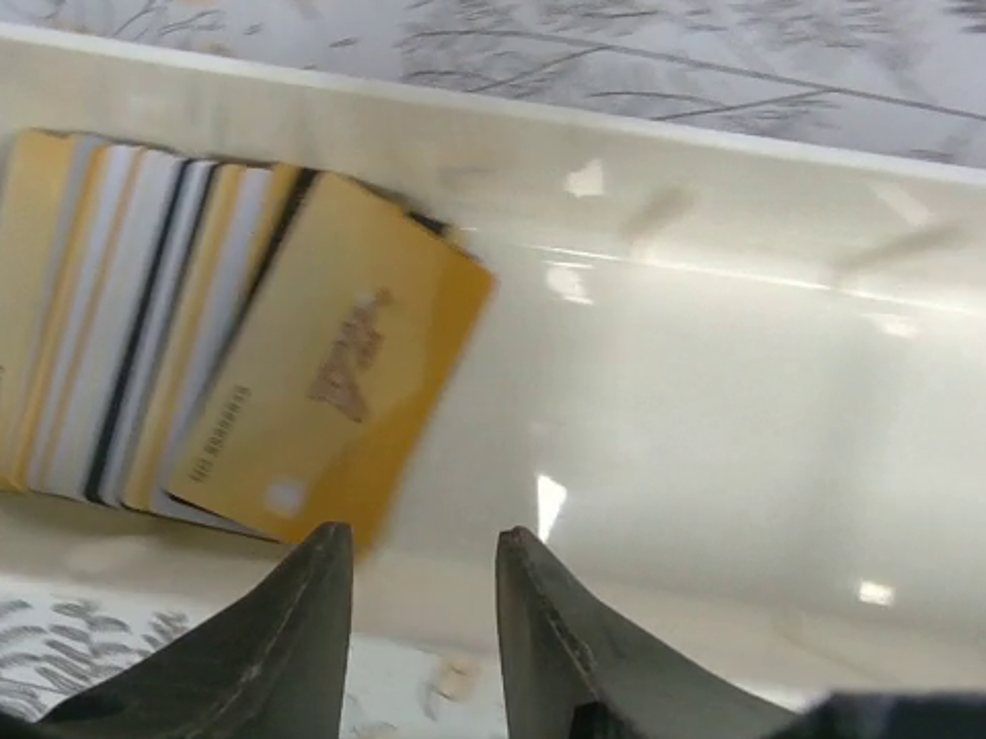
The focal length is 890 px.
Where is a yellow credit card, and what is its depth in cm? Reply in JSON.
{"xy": [372, 294], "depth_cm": 21.8}
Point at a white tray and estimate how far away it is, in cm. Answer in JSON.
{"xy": [869, 393], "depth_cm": 23.1}
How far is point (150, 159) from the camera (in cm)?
20.9
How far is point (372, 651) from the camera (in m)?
0.237
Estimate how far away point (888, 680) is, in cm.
22.7
